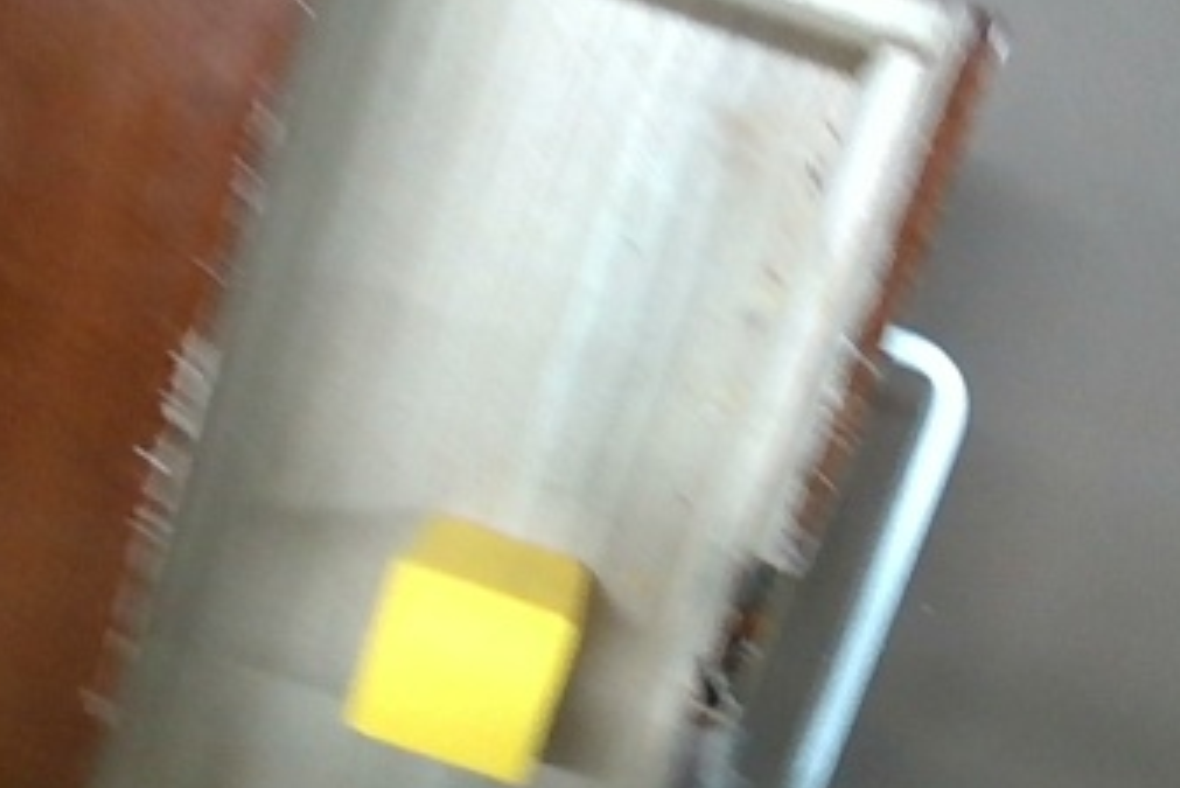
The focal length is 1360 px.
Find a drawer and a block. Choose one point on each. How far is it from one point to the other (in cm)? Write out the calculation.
Drawer: pixel (537, 250), depth ≈ 38.7 cm
Block: pixel (470, 649), depth ≈ 35.2 cm
Offset in the image plane ≈ 10.7 cm
Depth offset = 38.7 - 35.2 = 3.5 cm
Total distance = √(offset in the image plane² + depth offset²) = √(10.7² + 3.5²) = 11.3 cm
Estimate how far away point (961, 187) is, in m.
0.497
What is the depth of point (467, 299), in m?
0.389
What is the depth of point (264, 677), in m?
0.407
